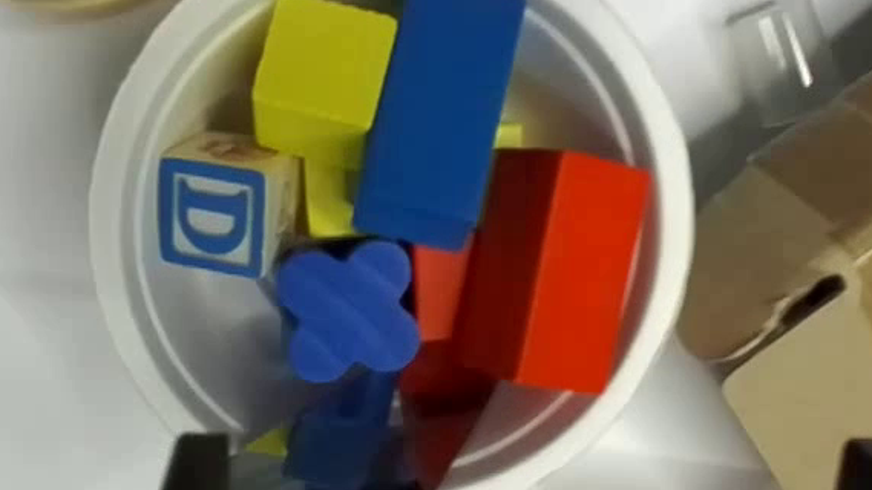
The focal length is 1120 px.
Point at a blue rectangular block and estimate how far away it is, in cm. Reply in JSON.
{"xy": [423, 179], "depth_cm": 26.2}
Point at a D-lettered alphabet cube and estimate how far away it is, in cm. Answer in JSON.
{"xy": [226, 179], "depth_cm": 27.7}
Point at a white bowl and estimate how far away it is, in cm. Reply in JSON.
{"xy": [192, 317], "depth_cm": 30.3}
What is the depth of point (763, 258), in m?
0.28
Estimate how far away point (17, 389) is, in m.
0.35
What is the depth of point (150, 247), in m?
0.29
